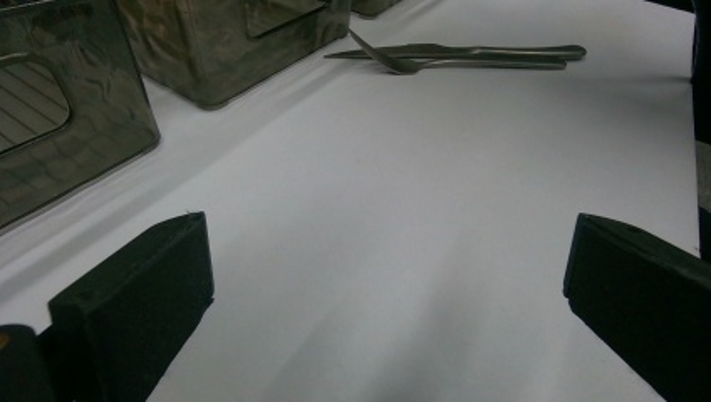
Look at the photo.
1. distance from camera to pixel x=396, y=51? I need it in cm.
Around 28.7cm
2. distance from camera to pixel x=544, y=57? I need it in cm.
Around 30.0cm
3. distance from camera to pixel x=114, y=175? I need it in cm.
Around 17.7cm
